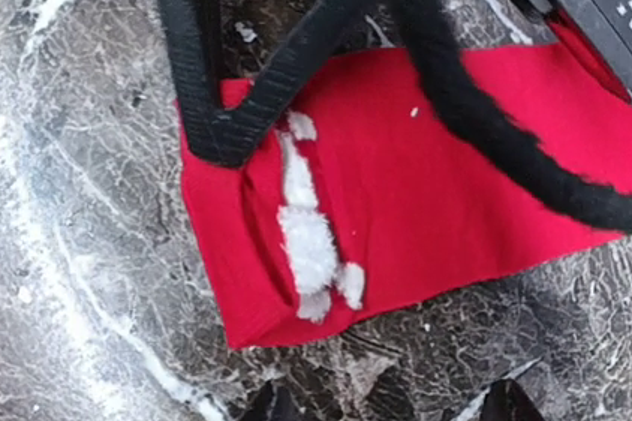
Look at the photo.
(1) To slide the red sock at pixel <424, 222> to the nearest side edge of the photo, which way should it move, right or left?
1. right 2. left
Solution: 1
(2) With pixel x increasing to the right, is the image centre's x minus the red sock at pixel <424, 222>'s x-coordinate positive or negative?
1. positive 2. negative
Solution: 2
